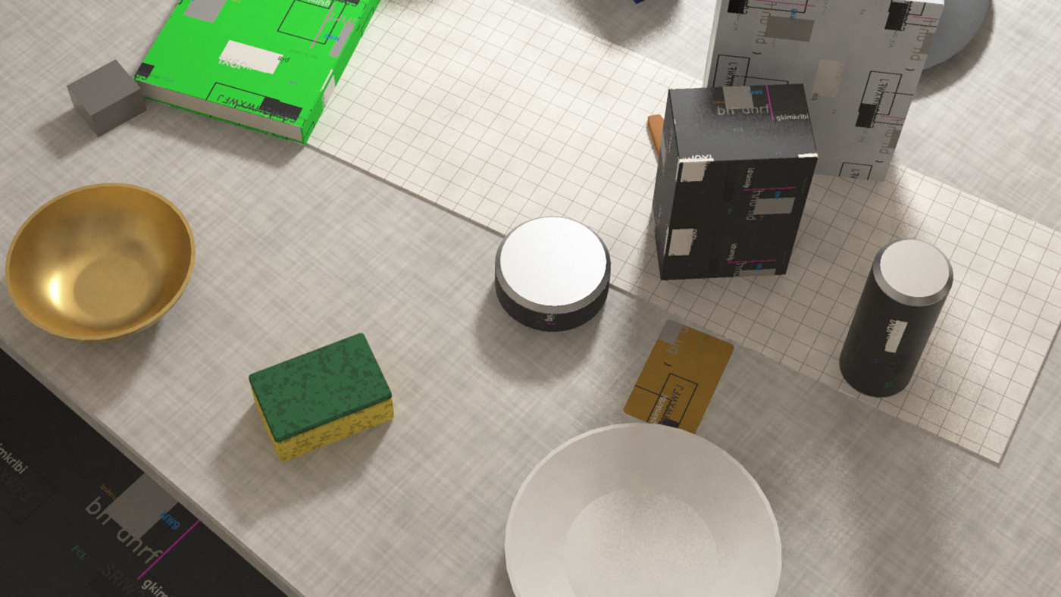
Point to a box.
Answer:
(731,180)

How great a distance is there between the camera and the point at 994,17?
137.4cm

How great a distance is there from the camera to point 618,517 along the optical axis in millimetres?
1122

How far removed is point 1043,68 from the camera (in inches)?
52.98

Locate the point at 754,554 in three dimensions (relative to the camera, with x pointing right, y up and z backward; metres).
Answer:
(0.150, -0.171, -1.096)

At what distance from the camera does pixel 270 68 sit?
1.298 meters

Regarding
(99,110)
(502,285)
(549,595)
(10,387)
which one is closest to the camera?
(549,595)

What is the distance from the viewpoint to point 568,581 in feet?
3.595

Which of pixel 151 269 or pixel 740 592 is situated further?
pixel 151 269

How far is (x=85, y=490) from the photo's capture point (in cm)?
189.1

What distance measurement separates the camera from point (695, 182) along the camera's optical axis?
112.1 centimetres

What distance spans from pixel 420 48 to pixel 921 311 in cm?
48.9

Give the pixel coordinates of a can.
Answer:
(552, 273)

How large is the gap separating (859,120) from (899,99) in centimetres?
3.8

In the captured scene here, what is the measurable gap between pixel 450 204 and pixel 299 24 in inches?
8.07

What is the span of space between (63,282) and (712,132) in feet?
1.610

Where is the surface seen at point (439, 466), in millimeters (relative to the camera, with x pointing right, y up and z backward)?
(-63, -117, -1144)

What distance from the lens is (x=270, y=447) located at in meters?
1.149

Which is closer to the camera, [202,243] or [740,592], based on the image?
[740,592]
